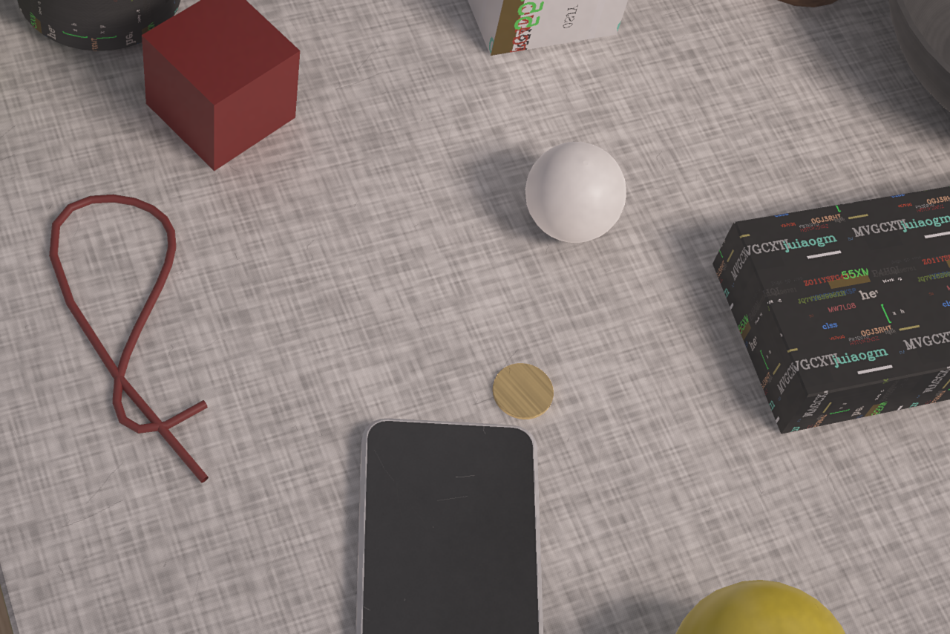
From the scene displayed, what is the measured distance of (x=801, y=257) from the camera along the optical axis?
658 millimetres

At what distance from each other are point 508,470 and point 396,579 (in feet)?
0.208

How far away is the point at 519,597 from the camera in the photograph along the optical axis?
593 mm

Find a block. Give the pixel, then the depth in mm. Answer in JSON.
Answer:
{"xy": [220, 77], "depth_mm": 648}

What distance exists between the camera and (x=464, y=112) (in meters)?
0.715

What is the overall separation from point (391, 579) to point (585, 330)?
142 millimetres

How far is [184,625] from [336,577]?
0.192 feet

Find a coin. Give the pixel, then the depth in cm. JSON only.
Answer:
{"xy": [522, 391], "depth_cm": 64.5}

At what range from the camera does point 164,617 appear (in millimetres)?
579

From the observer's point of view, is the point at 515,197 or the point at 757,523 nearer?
the point at 757,523

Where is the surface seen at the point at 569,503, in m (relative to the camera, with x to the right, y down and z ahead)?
(0.037, 0.074, 0.625)

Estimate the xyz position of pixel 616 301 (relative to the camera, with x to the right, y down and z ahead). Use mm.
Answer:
(60, -6, 675)

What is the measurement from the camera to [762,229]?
662mm

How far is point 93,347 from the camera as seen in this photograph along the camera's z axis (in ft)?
2.060

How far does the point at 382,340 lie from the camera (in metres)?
0.650

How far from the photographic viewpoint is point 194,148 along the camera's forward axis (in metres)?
0.682

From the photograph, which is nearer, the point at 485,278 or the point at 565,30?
the point at 485,278

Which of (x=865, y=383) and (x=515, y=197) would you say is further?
(x=515, y=197)

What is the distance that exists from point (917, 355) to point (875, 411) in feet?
0.108
